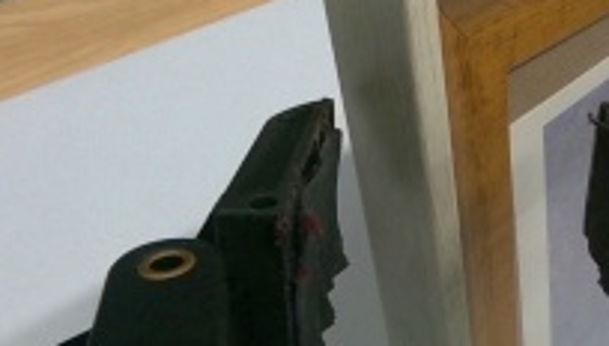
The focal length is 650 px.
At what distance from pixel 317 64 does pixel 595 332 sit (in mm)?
222

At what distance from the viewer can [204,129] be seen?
1.043ft

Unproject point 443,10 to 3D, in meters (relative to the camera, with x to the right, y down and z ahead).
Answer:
(0.017, -0.020, 0.079)

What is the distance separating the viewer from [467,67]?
0.102 m

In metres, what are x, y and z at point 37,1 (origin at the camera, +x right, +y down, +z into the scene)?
(-0.154, -0.101, 0.401)

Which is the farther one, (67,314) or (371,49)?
(67,314)

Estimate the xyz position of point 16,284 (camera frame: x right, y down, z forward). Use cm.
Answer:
(-10.5, 4.1, 26.3)

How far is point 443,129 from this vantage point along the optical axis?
0.102 meters

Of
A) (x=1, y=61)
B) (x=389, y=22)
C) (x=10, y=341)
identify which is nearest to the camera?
(x=389, y=22)

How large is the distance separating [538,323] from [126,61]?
0.864 feet

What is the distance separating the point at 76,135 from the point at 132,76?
45mm

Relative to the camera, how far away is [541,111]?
110 mm

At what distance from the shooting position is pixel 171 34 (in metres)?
0.388

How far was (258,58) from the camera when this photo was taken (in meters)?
0.352

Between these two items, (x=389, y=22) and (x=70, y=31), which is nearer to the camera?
(x=389, y=22)

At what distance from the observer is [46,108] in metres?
0.321

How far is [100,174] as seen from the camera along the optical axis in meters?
0.298

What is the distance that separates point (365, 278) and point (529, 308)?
13.2 cm

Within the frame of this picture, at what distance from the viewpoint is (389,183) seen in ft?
0.313

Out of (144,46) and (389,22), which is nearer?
(389,22)

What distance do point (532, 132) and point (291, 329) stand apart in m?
0.057

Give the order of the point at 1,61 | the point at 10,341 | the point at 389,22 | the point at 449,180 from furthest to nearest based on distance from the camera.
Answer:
the point at 1,61, the point at 10,341, the point at 449,180, the point at 389,22
